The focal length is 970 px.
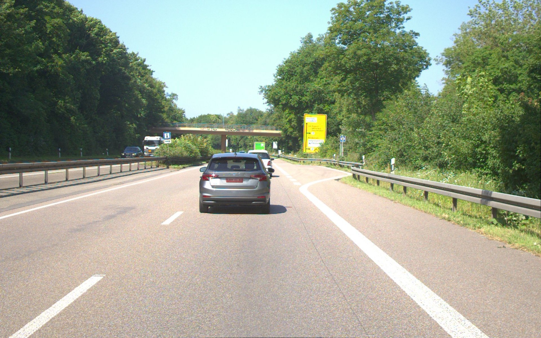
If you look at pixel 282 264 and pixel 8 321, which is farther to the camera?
pixel 282 264

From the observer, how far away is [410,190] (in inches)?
1351

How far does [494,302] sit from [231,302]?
9.05 ft

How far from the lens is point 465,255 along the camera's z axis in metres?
14.4

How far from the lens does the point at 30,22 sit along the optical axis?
74.1 meters

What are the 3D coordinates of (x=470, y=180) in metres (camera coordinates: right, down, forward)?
(5.38, 0.39, 25.75)

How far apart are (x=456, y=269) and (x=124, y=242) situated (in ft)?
19.0

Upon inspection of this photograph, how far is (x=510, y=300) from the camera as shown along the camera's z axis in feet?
33.1

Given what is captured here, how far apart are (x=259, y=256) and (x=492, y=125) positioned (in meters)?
14.9

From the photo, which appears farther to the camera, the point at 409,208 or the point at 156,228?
the point at 409,208

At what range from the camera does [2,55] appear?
229 ft

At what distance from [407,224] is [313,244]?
4924mm

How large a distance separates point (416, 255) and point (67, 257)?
16.9 feet

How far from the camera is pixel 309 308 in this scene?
9.54 metres

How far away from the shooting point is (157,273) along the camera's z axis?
12074 mm

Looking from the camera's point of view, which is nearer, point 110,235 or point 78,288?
point 78,288

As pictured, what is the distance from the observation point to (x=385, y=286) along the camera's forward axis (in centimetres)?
1096

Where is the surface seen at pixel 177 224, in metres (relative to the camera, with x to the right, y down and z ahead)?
(-1.85, 1.19, 19.72)

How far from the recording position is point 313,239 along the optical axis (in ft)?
55.2

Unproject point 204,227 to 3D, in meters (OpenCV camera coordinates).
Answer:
(-1.26, 1.21, 19.01)

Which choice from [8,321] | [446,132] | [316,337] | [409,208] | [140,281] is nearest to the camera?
[316,337]

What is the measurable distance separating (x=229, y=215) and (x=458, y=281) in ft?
38.7

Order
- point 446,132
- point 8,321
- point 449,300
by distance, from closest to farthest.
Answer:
point 8,321 → point 449,300 → point 446,132
